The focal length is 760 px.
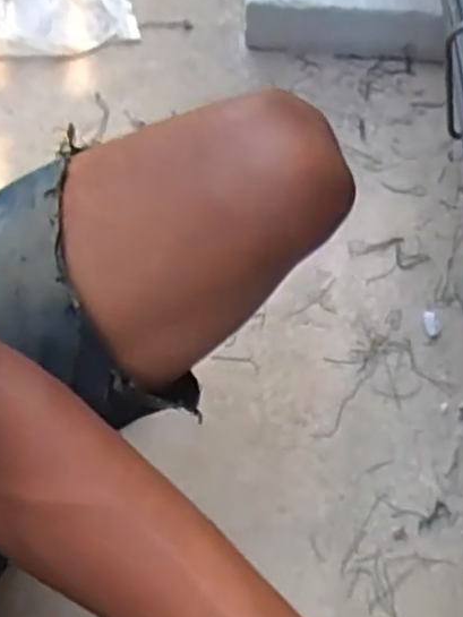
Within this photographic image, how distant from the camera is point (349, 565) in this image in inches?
25.19

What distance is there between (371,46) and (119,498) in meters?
0.598

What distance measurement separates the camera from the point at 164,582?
338 millimetres

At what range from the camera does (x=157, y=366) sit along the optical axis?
0.419 metres

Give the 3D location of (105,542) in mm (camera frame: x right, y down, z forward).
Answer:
(-53, 100, 340)

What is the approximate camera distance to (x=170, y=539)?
1.129 feet

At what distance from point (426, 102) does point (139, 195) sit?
1.652 ft

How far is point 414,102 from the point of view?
782 millimetres

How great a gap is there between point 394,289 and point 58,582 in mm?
449

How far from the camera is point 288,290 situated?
71.7 cm

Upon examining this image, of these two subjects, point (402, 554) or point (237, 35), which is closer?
point (402, 554)

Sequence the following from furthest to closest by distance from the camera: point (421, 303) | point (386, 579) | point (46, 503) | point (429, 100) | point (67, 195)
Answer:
point (429, 100) > point (421, 303) > point (386, 579) > point (67, 195) > point (46, 503)

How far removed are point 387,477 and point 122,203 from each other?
1.276 feet

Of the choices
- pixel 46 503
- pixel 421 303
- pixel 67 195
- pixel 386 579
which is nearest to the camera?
pixel 46 503

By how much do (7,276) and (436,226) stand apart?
468 millimetres

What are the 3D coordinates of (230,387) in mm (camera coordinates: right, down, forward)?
(-1, 69, 685)

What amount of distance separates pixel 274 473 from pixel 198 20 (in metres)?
0.480

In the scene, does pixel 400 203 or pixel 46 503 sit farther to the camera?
pixel 400 203

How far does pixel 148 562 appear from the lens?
1.114ft

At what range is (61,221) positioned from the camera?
0.389m

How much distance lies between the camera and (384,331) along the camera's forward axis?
70.0 centimetres

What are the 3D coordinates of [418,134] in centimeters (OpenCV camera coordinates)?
(19.2, -17.9, 76.8)
